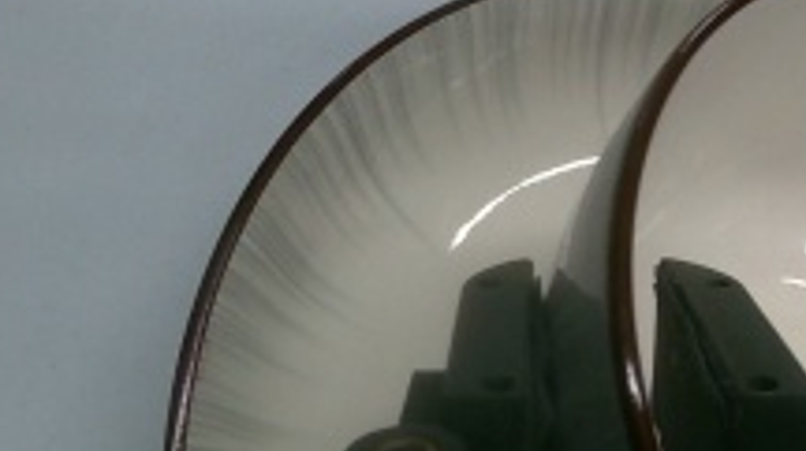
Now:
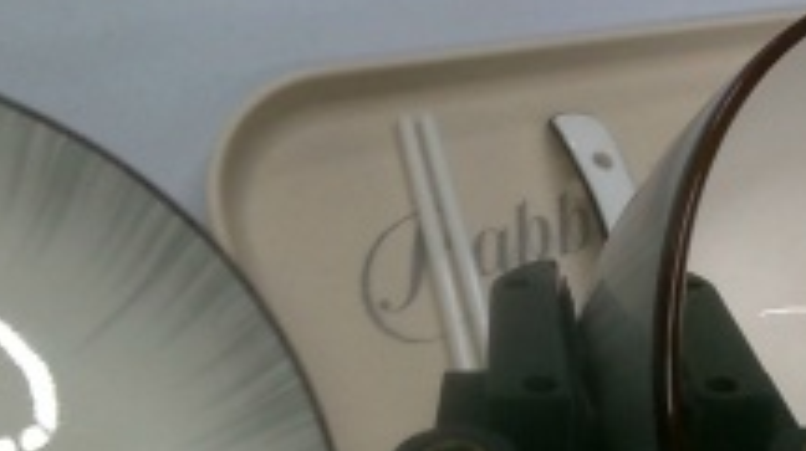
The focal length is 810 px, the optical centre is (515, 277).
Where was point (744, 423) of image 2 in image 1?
on the gripper
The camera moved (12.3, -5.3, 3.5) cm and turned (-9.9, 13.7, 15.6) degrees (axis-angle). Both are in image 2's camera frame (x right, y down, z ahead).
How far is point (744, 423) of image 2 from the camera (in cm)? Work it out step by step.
In image 1: it moves with the camera, so can't triangulate
Depth ≈ 7.5 cm
